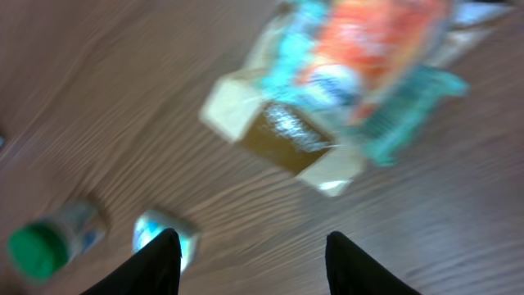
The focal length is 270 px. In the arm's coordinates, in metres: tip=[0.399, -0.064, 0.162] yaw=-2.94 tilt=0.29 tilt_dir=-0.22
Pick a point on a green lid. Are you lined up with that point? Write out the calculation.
Green lid: pixel (37, 247)
Where the gripper would land: (304, 137)
Gap right in the picture ≈ -0.286 m
Gap up in the picture ≈ -0.139 m
Picture right, in the arm's axes = (cos(yaw), sin(yaw)) = (cos(-2.94), sin(-2.94)) = (-0.980, -0.200)
Picture up, in the arm's axes = (-sin(yaw), cos(yaw)) = (0.200, -0.980)
Move = gap right · picture right + gap up · picture up = -0.286 · (-0.980, -0.200) + (-0.139) · (0.200, -0.980) = (0.252, 0.193) m
New position = tip + move = (0.399, -0.064) + (0.252, 0.193) = (0.651, 0.129) m
Distance to move = √(0.252² + 0.193²) = 0.317 m
Lined up (within 0.02 m)? 0.317 ≥ 0.02, so no
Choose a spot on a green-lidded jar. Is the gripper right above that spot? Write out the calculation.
Green-lidded jar: pixel (57, 238)
Where the gripper would land: (304, 137)
Gap right in the picture ≈ -0.272 m
Gap up in the picture ≈ -0.134 m
Picture right, in the arm's axes = (cos(yaw), sin(yaw)) = (cos(-2.94), sin(-2.94)) = (-0.980, -0.200)
Picture up, in the arm's axes = (-sin(yaw), cos(yaw)) = (0.200, -0.980)
Move = gap right · picture right + gap up · picture up = -0.272 · (-0.980, -0.200) + (-0.134) · (0.200, -0.980) = (0.240, 0.186) m
New position = tip + move = (0.399, -0.064) + (0.240, 0.186) = (0.639, 0.122) m
Distance to move = √(0.240² + 0.186²) = 0.304 m
Lined up (within 0.02 m)? 0.304 ≥ 0.02, so no
